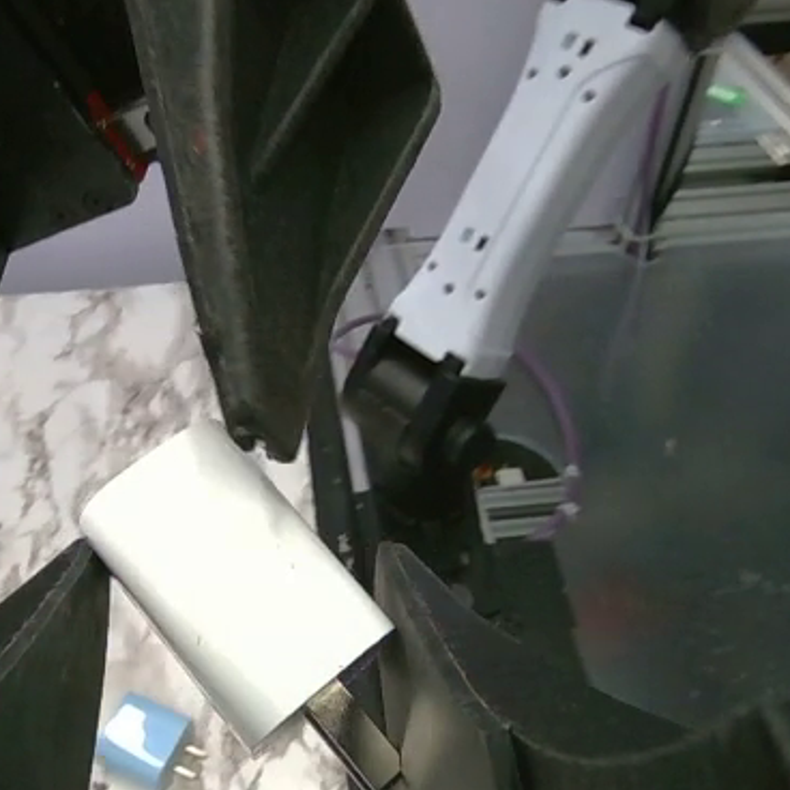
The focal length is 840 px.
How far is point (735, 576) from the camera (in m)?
0.547
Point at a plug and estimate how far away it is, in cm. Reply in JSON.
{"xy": [144, 737], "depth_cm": 46.6}
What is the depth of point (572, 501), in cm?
59.1
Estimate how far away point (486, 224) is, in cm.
44.7
